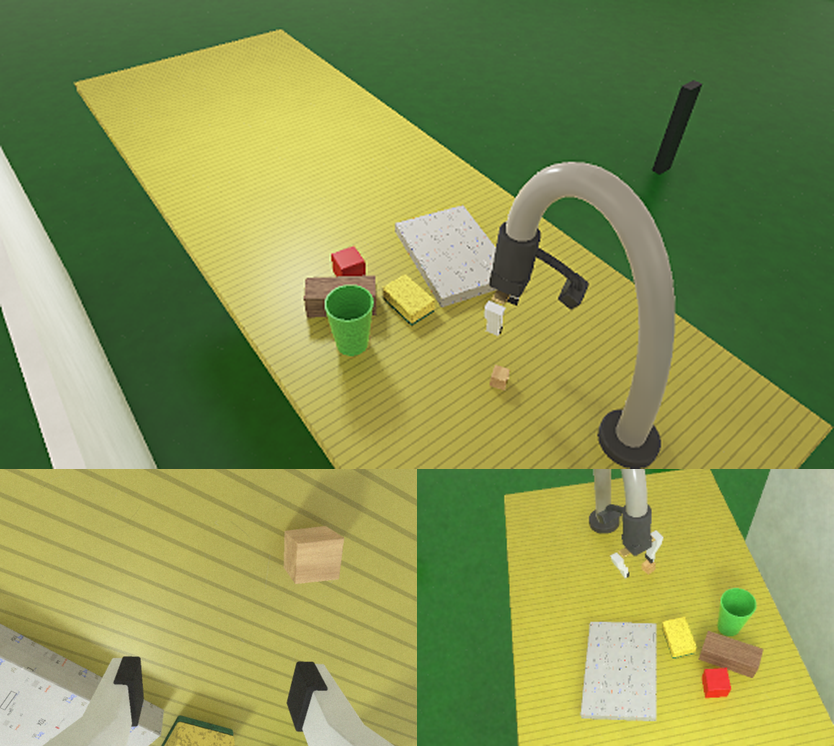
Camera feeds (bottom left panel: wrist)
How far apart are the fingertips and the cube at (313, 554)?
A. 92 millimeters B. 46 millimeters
A
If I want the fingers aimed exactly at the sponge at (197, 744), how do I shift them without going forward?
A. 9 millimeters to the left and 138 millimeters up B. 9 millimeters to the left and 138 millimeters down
B
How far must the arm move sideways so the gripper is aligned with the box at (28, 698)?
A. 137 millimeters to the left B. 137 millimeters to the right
A
